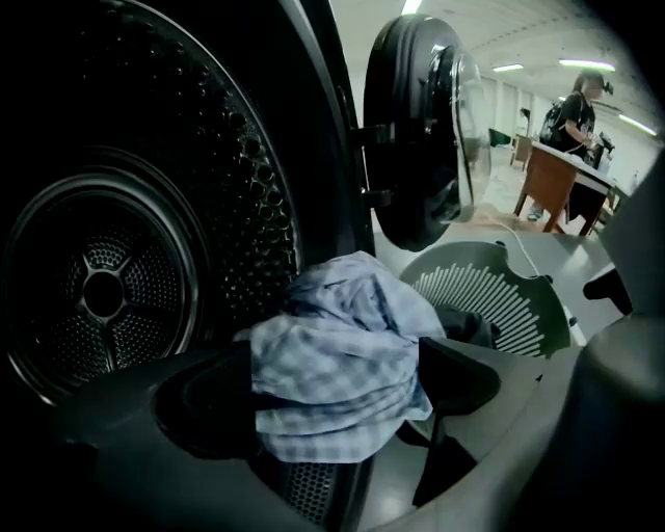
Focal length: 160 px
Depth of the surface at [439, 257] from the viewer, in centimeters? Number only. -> 28.3
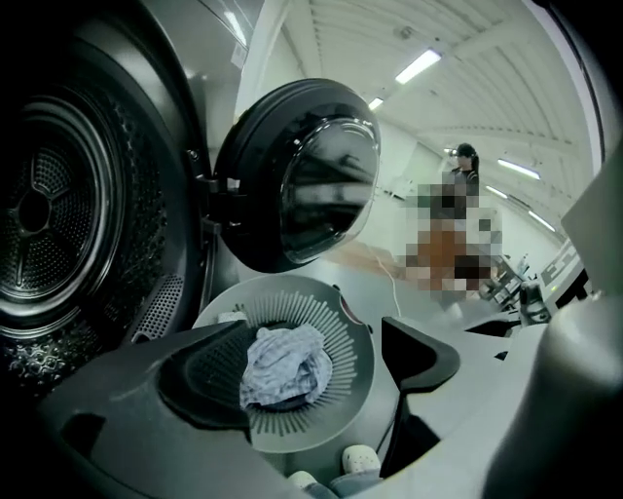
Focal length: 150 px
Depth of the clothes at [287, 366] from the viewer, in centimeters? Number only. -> 29.3
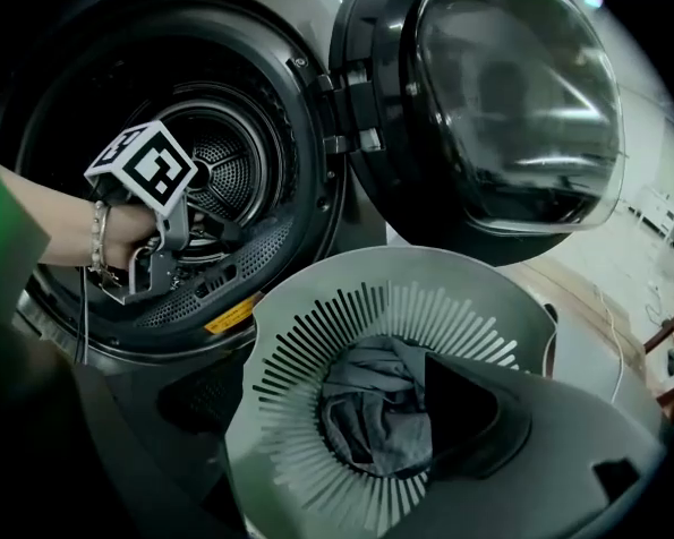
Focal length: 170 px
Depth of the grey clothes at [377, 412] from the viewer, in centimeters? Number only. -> 22.0
